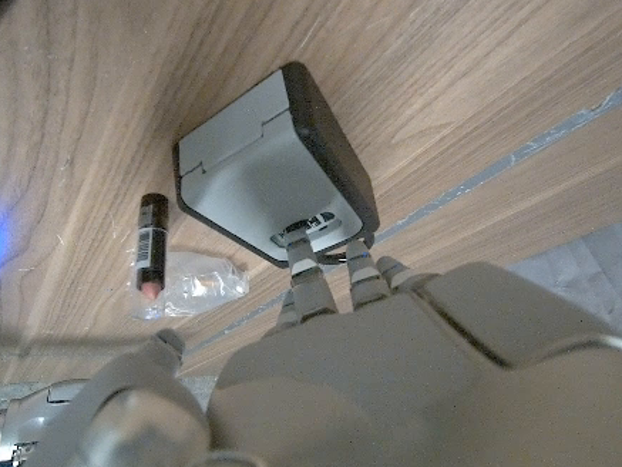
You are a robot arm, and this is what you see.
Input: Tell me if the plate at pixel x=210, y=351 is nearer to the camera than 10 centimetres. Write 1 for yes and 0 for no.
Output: I can't see the plate here.
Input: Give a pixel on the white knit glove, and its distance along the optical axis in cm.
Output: I don't see the white knit glove anywhere in the frame.
